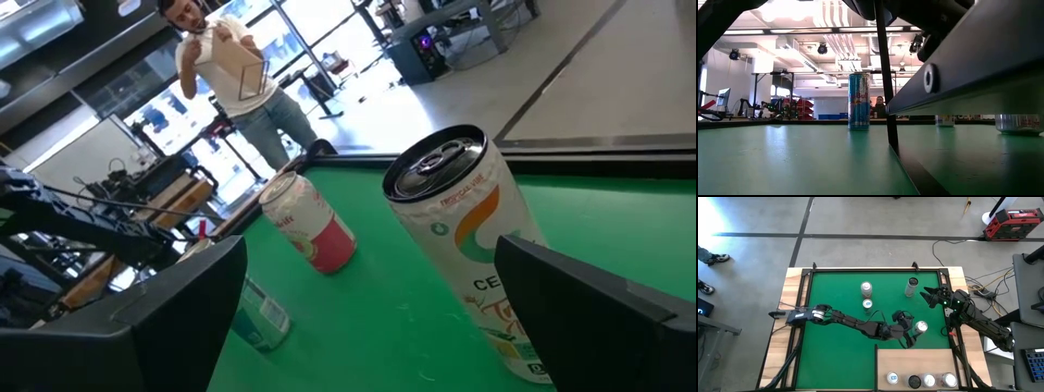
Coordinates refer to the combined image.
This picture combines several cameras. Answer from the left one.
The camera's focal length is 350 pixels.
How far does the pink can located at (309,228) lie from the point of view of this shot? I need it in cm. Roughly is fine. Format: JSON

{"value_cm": 40}

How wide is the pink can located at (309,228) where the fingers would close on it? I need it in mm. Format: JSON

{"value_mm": 63}

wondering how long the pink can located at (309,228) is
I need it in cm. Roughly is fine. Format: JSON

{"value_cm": 14}

